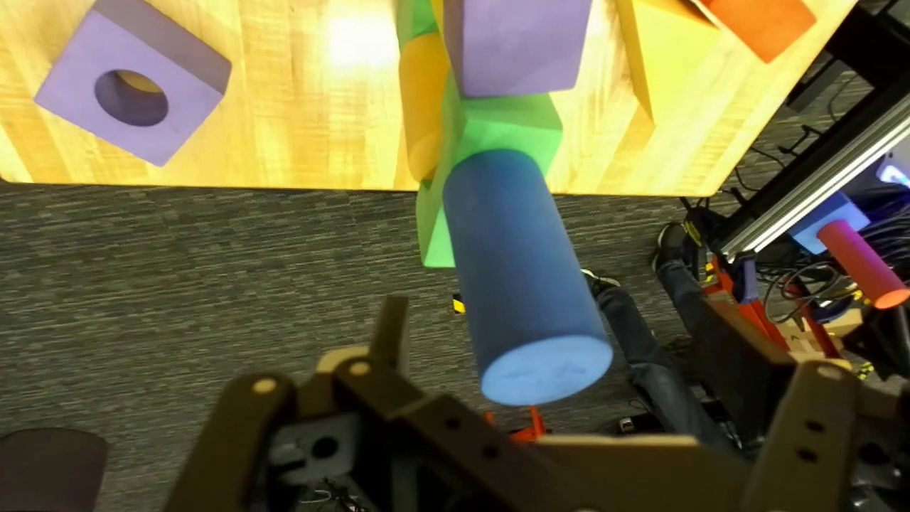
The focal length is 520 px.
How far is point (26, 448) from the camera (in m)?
2.97
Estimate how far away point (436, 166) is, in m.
0.23
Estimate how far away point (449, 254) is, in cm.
22.3
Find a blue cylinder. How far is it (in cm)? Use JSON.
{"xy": [535, 324], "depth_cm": 13.9}
